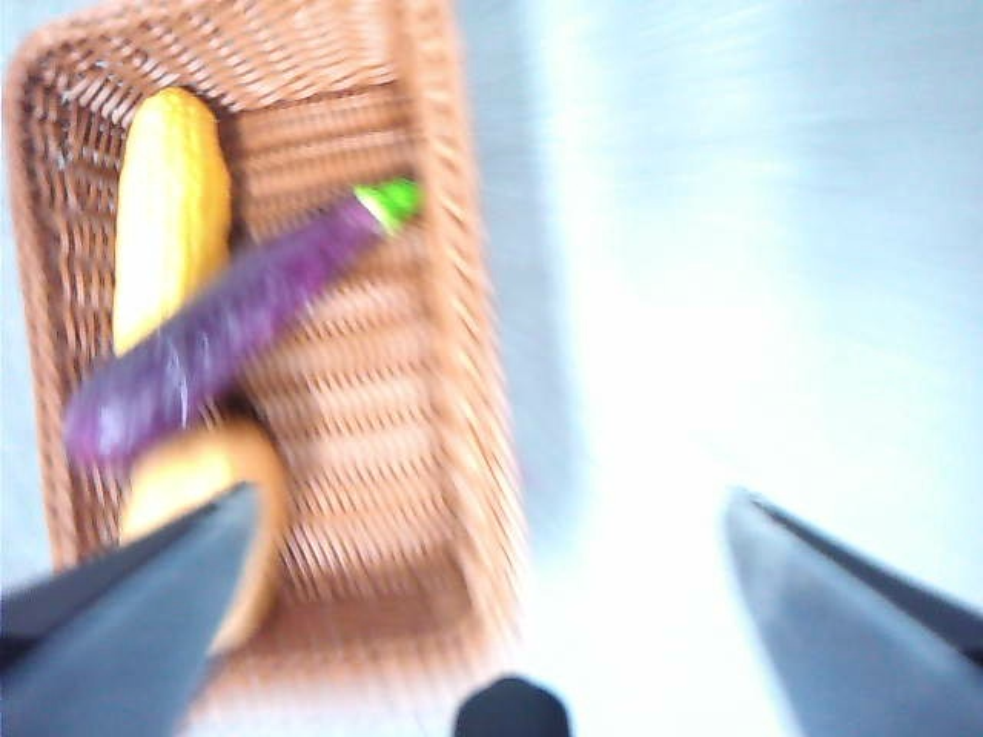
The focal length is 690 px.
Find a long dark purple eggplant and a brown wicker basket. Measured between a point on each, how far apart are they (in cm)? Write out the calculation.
Long dark purple eggplant: pixel (145, 395), depth ≈ 24.9 cm
Brown wicker basket: pixel (332, 92), depth ≈ 31.1 cm
Gap across the image ≈ 14.3 cm
Depth gap = 31.1 - 24.9 = 6.2 cm
Total distance = √(gap across the image² + depth gap²) = √(14.3² + 6.2²) = 15.6 cm
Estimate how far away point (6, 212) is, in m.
0.36
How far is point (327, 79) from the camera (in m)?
0.31
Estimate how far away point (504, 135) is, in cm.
30.9
